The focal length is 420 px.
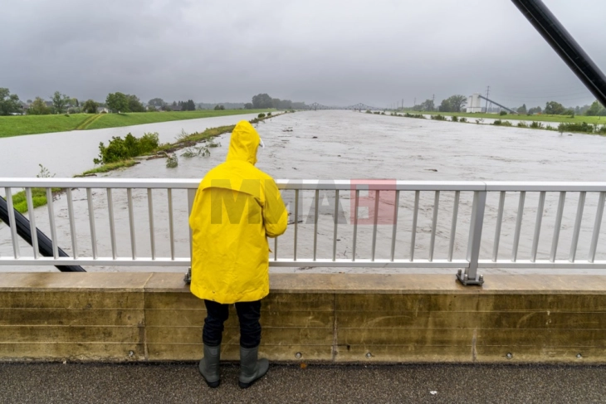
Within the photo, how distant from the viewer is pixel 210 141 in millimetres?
45562

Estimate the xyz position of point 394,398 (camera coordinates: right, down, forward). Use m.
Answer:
(0.66, 1.41, 2.99)

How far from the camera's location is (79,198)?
18906mm

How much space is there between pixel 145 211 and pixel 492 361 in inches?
617

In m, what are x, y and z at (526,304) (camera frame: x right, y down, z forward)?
(1.83, 0.84, 3.41)

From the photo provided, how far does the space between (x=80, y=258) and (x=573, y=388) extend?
4045 millimetres

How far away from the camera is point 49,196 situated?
342 centimetres

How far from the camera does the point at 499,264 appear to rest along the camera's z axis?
3.56 meters

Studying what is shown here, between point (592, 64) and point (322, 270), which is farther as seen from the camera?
point (322, 270)

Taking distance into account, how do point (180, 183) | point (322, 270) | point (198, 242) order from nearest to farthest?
1. point (198, 242)
2. point (180, 183)
3. point (322, 270)

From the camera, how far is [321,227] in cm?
1628

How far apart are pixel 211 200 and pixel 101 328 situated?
1.61 meters

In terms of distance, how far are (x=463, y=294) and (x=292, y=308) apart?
55.0 inches

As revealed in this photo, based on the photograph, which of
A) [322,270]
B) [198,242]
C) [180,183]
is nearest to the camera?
[198,242]

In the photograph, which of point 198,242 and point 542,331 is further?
point 542,331

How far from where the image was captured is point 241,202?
2674 millimetres

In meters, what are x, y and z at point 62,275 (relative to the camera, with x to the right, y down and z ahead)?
(-2.07, 0.63, 3.59)

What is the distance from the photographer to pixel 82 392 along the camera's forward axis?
297 cm

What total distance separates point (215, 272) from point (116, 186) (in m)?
1.27

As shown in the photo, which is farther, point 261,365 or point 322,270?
point 322,270

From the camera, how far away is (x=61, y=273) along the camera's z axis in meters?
3.62

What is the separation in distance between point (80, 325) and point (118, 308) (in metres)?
0.34

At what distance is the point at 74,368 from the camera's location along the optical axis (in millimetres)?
3262
